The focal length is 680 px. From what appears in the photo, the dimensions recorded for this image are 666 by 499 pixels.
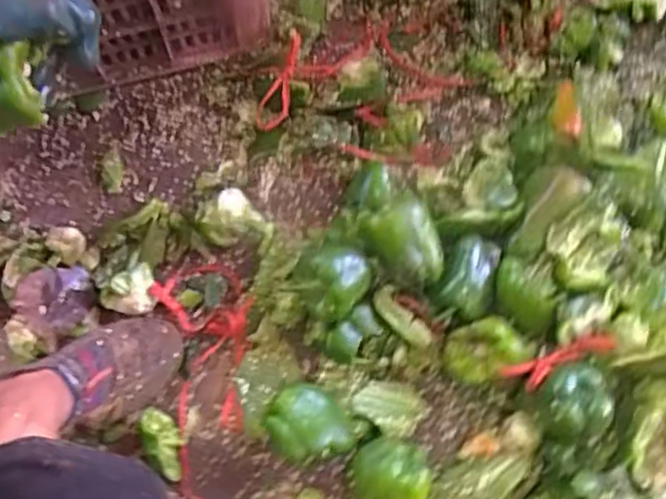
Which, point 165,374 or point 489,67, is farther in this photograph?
point 489,67

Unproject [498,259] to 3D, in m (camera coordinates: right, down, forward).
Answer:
(0.167, 0.011, 0.689)

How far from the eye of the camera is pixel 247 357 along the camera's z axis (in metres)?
0.71

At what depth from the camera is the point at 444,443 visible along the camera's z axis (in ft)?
2.30

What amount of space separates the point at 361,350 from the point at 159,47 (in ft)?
1.35

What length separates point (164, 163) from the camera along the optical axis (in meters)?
0.79

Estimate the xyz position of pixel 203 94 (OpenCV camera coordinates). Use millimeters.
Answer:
(-155, -186, 814)

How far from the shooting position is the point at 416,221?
662 millimetres

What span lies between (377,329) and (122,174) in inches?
13.61

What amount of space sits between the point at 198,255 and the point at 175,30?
9.96 inches

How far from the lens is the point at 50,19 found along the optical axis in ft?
1.30

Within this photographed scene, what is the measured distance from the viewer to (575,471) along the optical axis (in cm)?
63.8

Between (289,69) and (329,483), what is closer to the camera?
(329,483)

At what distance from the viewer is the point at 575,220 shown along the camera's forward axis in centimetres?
68.8

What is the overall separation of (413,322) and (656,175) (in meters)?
0.33

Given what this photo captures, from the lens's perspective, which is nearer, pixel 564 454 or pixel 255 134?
pixel 564 454

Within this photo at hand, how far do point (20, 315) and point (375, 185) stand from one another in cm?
39.0

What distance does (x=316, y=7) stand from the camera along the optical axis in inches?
32.88

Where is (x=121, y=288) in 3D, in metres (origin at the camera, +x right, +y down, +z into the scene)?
(-0.221, 0.041, 0.709)

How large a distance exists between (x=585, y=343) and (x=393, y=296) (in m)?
0.19

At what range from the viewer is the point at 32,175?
30.82 inches
